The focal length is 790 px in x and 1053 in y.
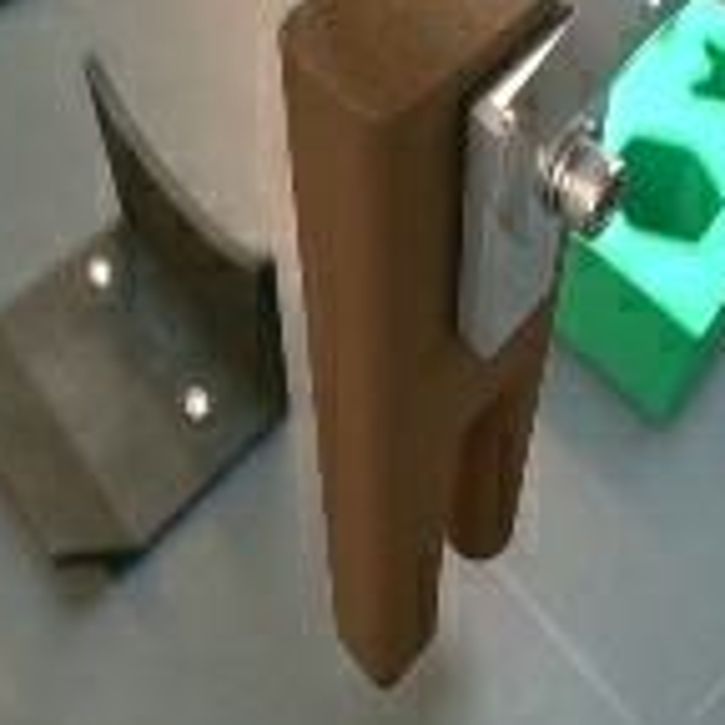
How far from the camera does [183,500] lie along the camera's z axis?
31.9cm

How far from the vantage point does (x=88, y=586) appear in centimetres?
31.0

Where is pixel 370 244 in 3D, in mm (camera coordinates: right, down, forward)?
(1, -14, 123)

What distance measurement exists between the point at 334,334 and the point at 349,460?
0.089ft

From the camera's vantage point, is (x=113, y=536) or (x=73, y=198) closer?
(x=113, y=536)

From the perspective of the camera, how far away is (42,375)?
347mm

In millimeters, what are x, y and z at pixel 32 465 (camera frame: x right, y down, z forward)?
(-124, 29, 302)

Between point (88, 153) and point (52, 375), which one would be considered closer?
point (52, 375)

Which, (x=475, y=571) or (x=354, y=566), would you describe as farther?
(x=475, y=571)

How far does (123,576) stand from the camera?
311 millimetres

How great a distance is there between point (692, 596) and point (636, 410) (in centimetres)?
6.8

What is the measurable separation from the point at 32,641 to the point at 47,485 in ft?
0.147

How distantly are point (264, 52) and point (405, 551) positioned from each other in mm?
331

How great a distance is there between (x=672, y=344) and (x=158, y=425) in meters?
0.214

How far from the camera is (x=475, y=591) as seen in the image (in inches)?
12.06

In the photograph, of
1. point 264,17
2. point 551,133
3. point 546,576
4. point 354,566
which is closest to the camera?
point 551,133

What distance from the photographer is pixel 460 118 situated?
11.8 cm

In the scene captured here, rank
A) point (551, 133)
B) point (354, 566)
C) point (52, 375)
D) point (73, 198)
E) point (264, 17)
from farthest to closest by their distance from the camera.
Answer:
point (264, 17)
point (73, 198)
point (52, 375)
point (354, 566)
point (551, 133)

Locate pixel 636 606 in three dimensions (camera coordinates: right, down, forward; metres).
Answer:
(0.108, 0.072, 0.303)

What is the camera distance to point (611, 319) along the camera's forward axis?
332mm

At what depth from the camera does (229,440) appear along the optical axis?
331 mm

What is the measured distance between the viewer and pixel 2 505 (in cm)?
32.6

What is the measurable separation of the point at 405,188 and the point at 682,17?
13.16 inches
